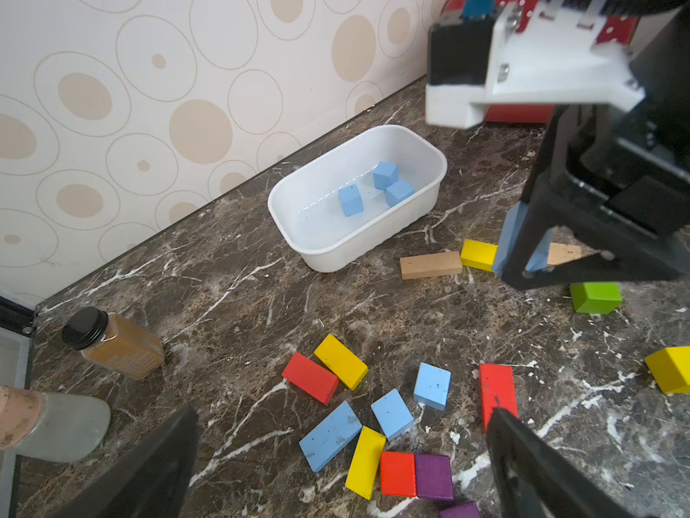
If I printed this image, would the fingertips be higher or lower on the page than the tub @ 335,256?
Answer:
lower
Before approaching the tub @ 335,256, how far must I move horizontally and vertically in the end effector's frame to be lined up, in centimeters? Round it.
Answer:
1 cm left; 8 cm down
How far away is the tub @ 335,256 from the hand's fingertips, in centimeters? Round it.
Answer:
approx. 28 cm
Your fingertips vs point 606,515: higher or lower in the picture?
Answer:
higher
